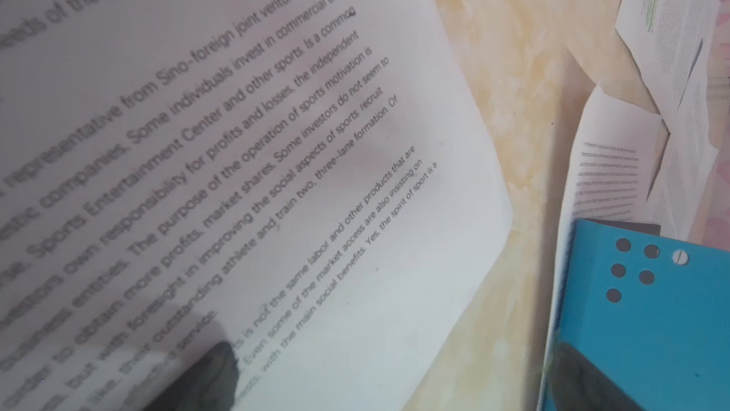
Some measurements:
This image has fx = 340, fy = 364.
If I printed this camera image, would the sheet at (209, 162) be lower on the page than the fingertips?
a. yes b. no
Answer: b.
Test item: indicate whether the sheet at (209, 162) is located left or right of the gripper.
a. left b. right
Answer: a.
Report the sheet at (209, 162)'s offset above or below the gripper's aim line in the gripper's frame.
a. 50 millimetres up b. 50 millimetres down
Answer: a.
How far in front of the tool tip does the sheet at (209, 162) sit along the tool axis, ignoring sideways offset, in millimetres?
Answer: 19 millimetres
